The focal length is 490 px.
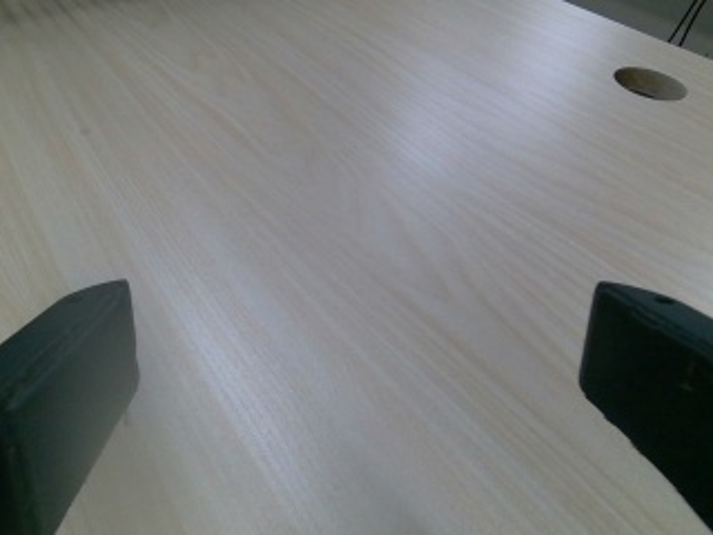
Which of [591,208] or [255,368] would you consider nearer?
[255,368]

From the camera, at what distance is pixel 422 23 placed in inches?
16.11

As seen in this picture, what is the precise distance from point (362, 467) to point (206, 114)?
0.22 meters

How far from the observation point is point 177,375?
17.4 centimetres

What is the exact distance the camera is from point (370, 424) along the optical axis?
0.17 metres

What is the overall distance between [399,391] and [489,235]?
0.10 meters

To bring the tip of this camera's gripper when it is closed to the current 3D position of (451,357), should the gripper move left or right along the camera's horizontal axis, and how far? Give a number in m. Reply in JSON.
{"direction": "right", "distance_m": 0.038}

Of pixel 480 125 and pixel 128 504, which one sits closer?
pixel 128 504

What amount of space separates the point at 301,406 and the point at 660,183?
243mm

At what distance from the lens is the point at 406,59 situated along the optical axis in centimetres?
36.2

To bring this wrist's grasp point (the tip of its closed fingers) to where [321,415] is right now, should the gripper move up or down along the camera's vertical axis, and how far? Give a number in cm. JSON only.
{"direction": "down", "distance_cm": 4.6}

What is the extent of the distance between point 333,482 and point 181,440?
53 millimetres

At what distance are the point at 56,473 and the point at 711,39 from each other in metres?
1.77

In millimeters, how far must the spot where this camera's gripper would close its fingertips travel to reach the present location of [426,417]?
83

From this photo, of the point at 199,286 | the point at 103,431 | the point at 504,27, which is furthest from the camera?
the point at 504,27

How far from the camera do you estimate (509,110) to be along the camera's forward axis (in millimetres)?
326

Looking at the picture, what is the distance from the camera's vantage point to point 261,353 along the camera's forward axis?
185mm

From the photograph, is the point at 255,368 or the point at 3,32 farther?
the point at 3,32

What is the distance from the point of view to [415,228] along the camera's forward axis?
0.24 m

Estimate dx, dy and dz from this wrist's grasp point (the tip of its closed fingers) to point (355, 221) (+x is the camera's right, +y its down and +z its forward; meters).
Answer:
(0.000, -0.029, 0.127)

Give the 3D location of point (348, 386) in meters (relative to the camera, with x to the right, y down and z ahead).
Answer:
(-0.003, 0.044, 0.180)

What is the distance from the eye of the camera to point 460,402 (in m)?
0.18

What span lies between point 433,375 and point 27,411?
14.9cm

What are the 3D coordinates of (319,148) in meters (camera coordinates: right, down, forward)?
(-0.022, -0.068, 0.276)

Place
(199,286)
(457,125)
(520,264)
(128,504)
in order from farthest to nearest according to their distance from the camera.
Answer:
(457,125)
(520,264)
(199,286)
(128,504)

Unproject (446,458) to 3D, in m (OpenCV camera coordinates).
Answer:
(0.030, 0.065, 0.167)

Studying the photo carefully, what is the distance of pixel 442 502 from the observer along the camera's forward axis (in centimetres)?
15.8
